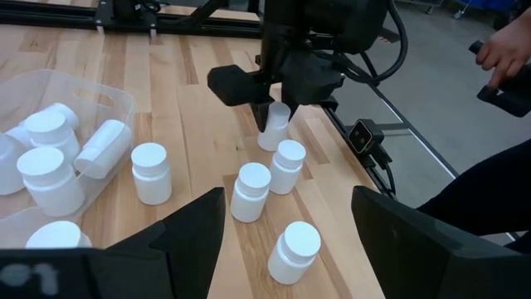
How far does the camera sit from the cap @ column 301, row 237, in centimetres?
About 25.3 centimetres
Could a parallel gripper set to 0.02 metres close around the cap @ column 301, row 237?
No
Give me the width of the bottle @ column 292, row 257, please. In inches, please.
About 1.5 inches
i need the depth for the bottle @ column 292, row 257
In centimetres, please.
About 24.8 centimetres
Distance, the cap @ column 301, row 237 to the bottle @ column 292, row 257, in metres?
About 0.020 metres
